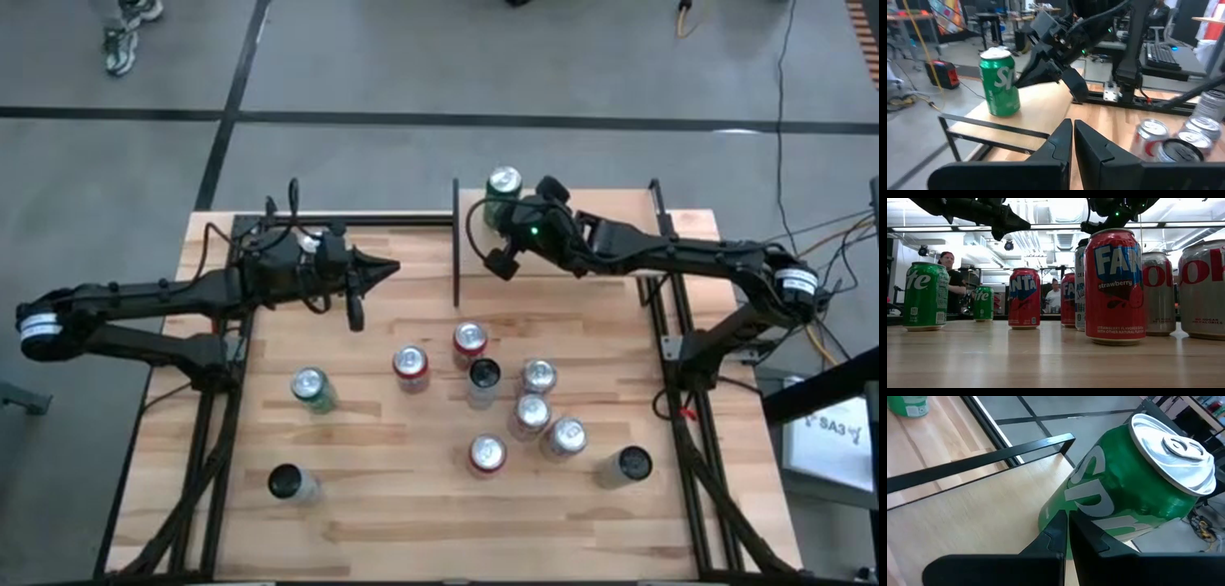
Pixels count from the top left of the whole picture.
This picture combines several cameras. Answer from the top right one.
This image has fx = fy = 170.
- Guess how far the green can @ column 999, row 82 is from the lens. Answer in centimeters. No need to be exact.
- 31 cm
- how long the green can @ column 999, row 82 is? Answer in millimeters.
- 136 mm
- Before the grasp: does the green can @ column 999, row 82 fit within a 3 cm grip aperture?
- no
